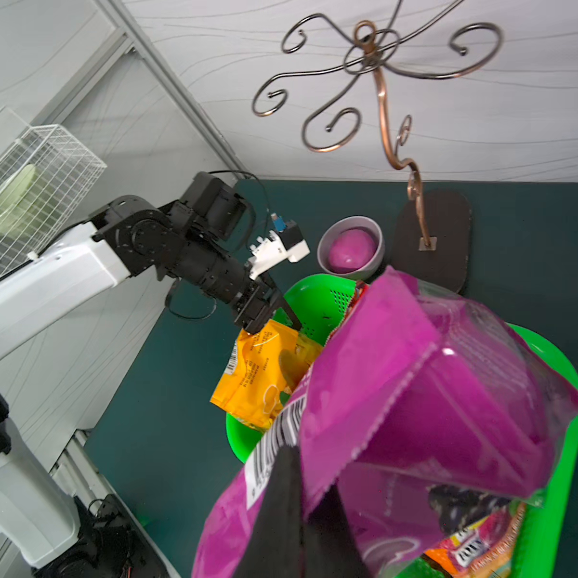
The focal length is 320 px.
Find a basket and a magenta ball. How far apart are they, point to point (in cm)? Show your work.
Basket: at (318, 297), depth: about 50.1 cm
Magenta ball: at (353, 247), depth: about 54.1 cm
Offset across the image: about 9.8 cm
Depth offset = 54.1 - 50.1 = 4.0 cm
Total distance = sqrt(offset across the image^2 + depth offset^2) = sqrt(9.8^2 + 4.0^2) = 10.6 cm
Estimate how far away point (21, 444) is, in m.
0.35
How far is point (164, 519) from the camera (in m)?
0.53
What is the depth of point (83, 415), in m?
0.75
